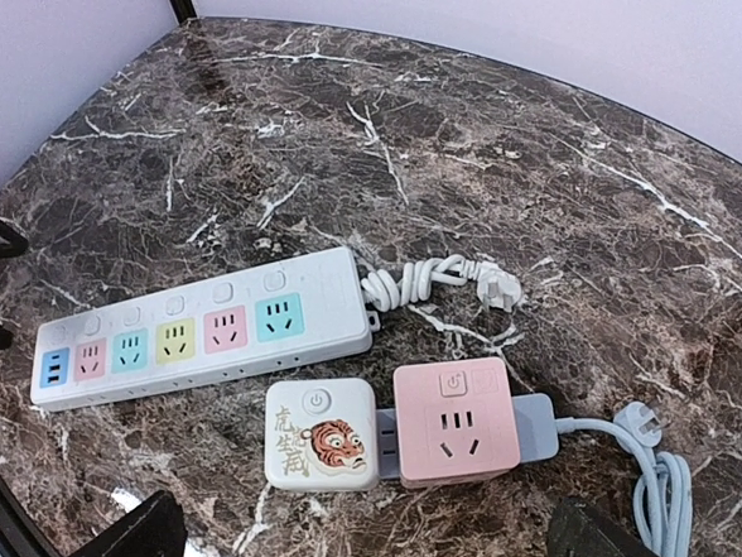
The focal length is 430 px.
Sideways bump of the plug @ [637, 423] with the gripper: leading edge is left or right, camera view? right
If you cut the photo vertically between the white tiger cube adapter @ [322, 437] and the plug @ [637, 423], would the plug @ [637, 423] be on the left-hand piece? no
To slide the white tiger cube adapter @ [322, 437] toward the pink cube adapter @ [454, 419], which way do I push it, left or right, from the camera's view? right
